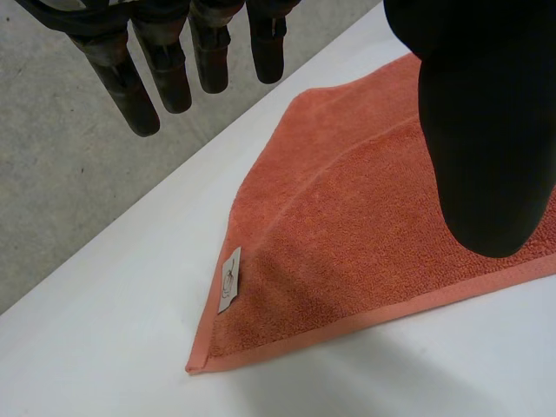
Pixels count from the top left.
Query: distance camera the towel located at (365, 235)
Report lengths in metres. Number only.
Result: 0.261
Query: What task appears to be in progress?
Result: The robot appears to be handling an orange towel, possibly in order to fold it.
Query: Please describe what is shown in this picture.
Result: An orange towel with a small white label lies on a white surface beside a grey floor, with the black fingers of a robotic hand visible along the top and right of the view.
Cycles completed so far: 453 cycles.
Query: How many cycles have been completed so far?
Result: 453 cycles.
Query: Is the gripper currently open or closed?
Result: The gripper is open.
